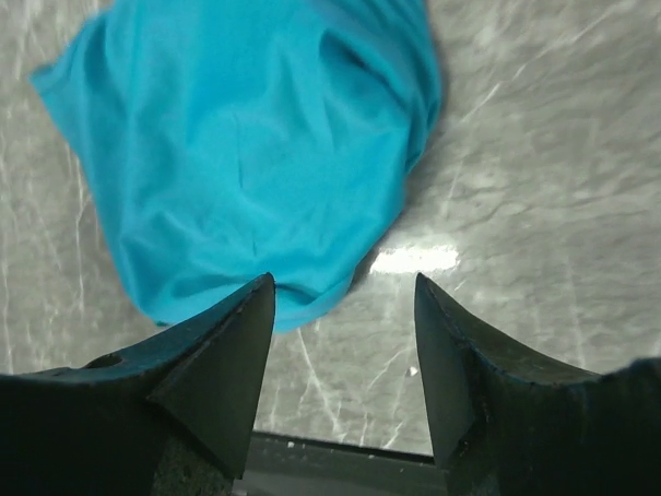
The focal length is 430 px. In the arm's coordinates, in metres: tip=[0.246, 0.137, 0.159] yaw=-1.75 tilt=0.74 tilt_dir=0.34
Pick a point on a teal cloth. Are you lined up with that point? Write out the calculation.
Teal cloth: at (246, 115)
Where the gripper would land if lowered vertically: (447, 208)
Offset right in the image ≈ -0.124 m
Offset up in the image ≈ 0.060 m
Image right, in the arm's axes = (cos(yaw), sin(yaw)) = (cos(-1.75), sin(-1.75)) = (-0.178, -0.984)
Image up, in the arm's axes = (-sin(yaw), cos(yaw)) = (0.984, -0.178)
Move = offset right · image right + offset up · image up = -0.124 · (-0.178, -0.984) + 0.060 · (0.984, -0.178) = (0.081, 0.111) m
New position = tip + move = (0.246, 0.137) + (0.081, 0.111) = (0.327, 0.248) m
Distance to move = √(0.081² + 0.111²) = 0.137 m
Lined up (within 0.02 m)? 0.137 ≥ 0.02, so no
